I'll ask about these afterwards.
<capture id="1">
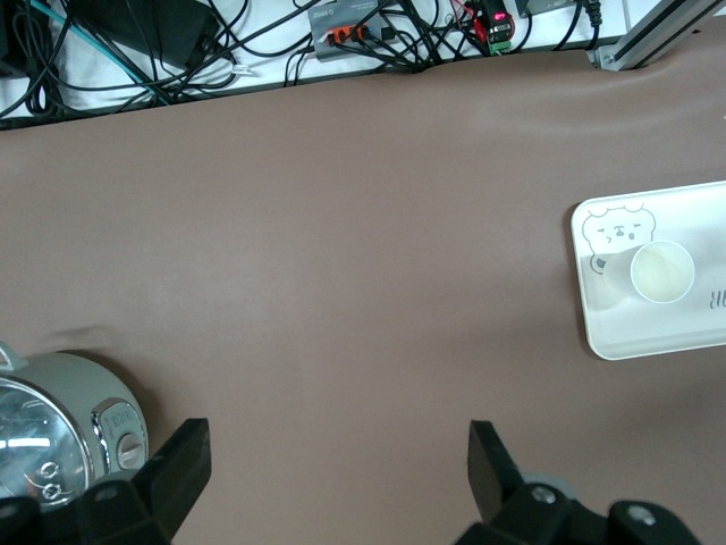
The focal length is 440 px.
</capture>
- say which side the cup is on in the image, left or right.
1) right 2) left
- 1) right
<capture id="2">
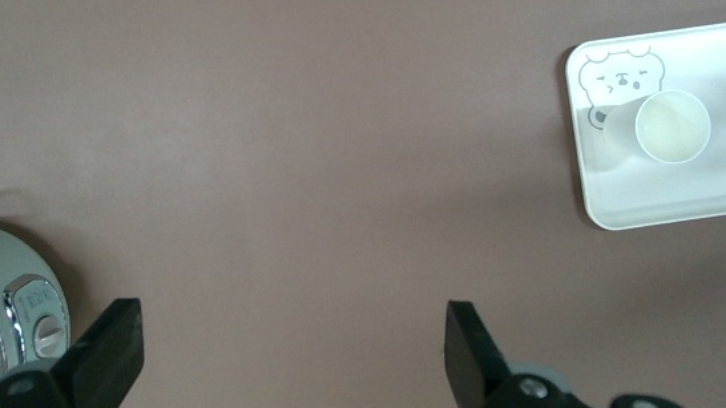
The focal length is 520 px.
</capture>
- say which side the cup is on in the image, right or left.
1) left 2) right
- 2) right
